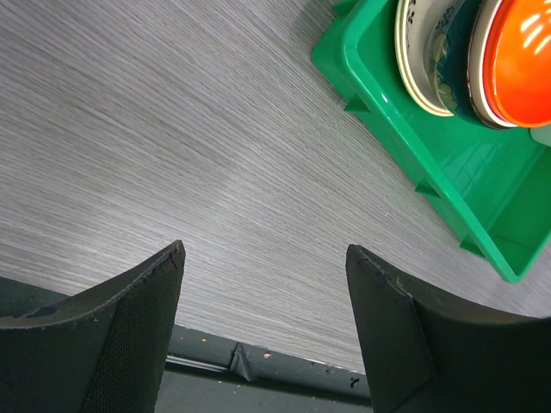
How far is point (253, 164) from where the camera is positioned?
262 mm

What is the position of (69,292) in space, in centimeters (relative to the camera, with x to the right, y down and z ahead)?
(-14.1, 5.7, 22.8)

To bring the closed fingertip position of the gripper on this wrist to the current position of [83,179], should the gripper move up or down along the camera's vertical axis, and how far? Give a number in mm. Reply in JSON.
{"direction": "up", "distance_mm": 37}

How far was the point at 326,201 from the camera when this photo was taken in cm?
30.5

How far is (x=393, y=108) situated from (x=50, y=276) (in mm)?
254

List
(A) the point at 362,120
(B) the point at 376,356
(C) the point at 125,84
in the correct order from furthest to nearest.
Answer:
(A) the point at 362,120 → (C) the point at 125,84 → (B) the point at 376,356

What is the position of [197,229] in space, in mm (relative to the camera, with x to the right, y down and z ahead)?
(-60, 16, 257)

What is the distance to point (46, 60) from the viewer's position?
0.610 ft

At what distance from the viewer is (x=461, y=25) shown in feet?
0.74

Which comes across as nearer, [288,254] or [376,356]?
[376,356]

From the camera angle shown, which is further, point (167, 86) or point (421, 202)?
point (421, 202)

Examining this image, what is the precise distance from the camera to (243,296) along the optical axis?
29.5 centimetres

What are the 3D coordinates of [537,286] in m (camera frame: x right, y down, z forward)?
(0.436, 0.130, 0.558)

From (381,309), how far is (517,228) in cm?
40.7

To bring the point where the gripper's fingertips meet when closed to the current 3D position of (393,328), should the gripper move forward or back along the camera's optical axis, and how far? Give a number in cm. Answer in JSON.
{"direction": "back", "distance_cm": 5.4}

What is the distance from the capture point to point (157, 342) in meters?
0.11

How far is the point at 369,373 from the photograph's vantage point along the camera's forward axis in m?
0.12

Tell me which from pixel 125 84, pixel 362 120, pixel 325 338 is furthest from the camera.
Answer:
pixel 325 338

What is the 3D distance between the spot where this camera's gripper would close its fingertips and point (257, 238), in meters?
0.14

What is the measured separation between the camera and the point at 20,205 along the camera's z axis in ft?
0.66

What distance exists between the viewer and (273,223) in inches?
11.27

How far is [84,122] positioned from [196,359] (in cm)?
22.3

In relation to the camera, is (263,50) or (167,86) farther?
(263,50)

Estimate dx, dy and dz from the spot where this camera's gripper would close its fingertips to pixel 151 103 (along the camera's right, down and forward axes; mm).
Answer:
(-77, -86, 67)

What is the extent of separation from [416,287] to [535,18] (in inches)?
9.13

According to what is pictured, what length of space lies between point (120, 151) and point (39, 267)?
92mm

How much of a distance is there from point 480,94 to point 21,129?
290mm
